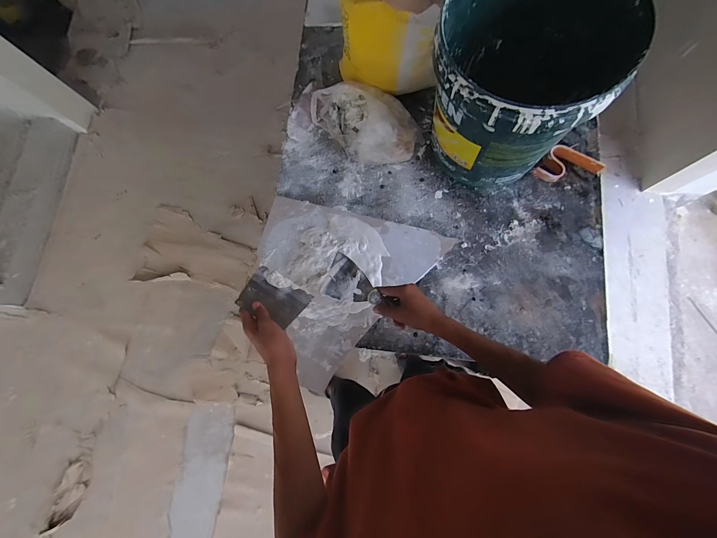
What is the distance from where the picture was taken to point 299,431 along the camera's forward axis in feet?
1.522

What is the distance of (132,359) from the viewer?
1573 millimetres

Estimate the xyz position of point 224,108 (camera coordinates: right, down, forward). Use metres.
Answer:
(-0.810, -0.967, 1.904)

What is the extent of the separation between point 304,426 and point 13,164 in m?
2.373

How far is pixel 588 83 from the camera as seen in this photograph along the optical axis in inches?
23.73

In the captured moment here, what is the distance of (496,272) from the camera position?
0.736m

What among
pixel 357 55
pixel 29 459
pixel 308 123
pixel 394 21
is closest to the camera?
pixel 394 21

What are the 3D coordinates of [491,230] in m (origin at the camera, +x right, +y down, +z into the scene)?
(0.318, -0.091, 0.754)

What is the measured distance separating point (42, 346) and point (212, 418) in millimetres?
1012

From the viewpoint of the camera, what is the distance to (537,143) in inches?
22.06

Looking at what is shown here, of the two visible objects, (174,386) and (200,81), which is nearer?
(174,386)

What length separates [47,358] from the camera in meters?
1.664

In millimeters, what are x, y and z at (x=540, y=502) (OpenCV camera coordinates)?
(146, 188, 253)

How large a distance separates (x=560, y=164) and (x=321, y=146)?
0.583 metres

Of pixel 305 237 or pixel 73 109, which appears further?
pixel 73 109

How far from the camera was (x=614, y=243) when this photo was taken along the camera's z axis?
1554mm

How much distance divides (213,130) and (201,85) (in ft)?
0.971

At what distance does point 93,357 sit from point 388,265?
179.3 centimetres

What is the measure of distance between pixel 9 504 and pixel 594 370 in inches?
97.55

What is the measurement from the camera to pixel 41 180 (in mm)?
1777

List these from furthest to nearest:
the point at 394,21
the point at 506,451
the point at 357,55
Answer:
the point at 357,55 > the point at 394,21 > the point at 506,451

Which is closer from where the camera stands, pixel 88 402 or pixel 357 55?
pixel 357 55

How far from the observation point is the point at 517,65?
695 millimetres
